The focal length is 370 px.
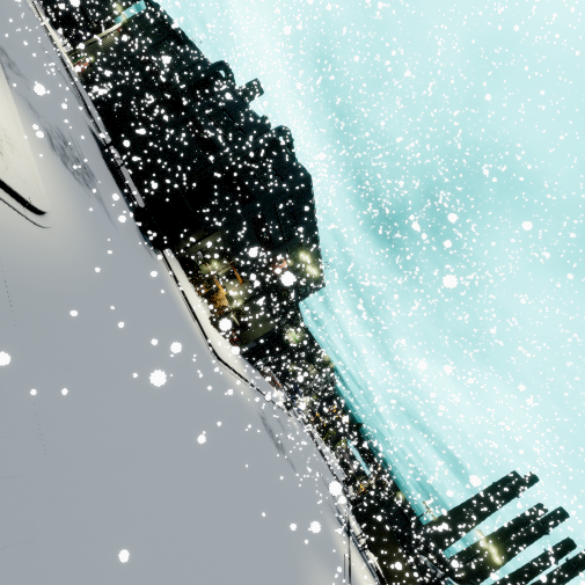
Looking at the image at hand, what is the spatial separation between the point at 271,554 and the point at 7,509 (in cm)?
1116

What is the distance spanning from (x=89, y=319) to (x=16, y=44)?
23.4 metres

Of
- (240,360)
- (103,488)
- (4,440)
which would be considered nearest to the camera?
(4,440)

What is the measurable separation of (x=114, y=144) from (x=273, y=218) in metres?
15.9

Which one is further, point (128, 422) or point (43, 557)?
point (128, 422)

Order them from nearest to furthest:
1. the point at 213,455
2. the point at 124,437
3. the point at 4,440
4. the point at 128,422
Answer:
the point at 4,440, the point at 124,437, the point at 128,422, the point at 213,455

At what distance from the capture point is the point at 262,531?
532 inches

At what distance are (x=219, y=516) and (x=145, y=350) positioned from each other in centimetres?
573

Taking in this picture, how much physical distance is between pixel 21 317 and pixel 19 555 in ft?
14.0

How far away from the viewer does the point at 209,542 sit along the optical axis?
9.05 m

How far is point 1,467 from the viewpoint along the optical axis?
4640 mm

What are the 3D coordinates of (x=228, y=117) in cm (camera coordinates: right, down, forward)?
(-722, -1929, 4043)

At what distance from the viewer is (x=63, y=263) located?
10.1m

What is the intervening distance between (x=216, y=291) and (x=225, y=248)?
609 cm

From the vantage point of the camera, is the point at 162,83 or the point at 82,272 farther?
the point at 162,83

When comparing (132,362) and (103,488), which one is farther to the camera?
(132,362)

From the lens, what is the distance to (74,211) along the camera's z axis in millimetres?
13903

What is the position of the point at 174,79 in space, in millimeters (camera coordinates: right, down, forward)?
(-14727, -26213, 44575)

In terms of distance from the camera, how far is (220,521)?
34.2ft

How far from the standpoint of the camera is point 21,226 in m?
9.00

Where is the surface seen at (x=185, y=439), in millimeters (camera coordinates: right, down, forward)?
(-3413, 4635, 11449)

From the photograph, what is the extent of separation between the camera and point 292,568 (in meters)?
14.4

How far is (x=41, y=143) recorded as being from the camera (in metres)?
14.8
